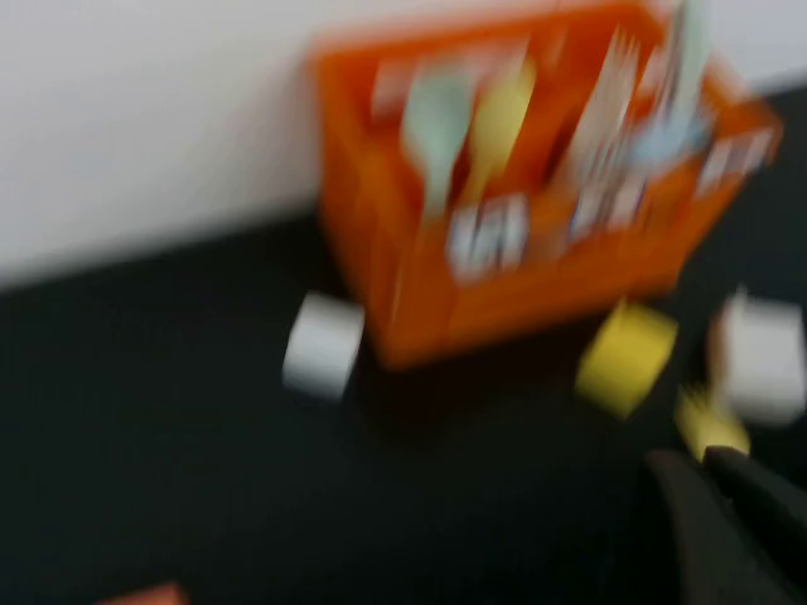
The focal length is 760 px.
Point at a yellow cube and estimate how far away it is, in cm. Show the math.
Position in the image: (623, 364)
Endpoints: (596, 337), (657, 376)
Size in pixels = sqrt((657 - 596)**2 + (376 - 337)**2) = 72 px
Physical size ~ 4.2 cm
Distance = focal length * physical size / size in pixels = 760 * 4.2 / 72 = 44.3 cm
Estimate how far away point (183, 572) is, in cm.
40.7
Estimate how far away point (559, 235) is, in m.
0.418
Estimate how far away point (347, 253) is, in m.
0.511
